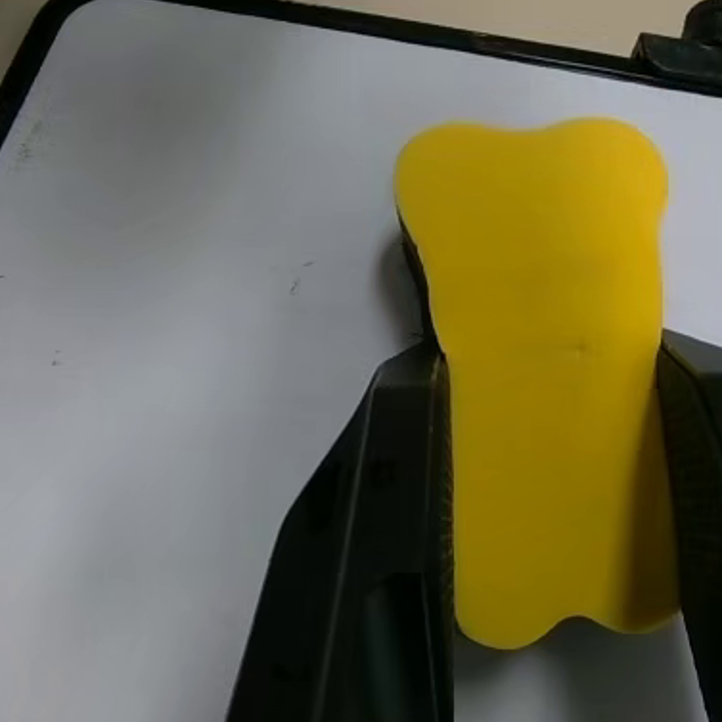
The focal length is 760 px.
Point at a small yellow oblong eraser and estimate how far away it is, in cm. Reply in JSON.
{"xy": [544, 391], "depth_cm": 9.2}
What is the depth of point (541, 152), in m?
0.101
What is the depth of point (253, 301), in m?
0.111
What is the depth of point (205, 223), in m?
0.114
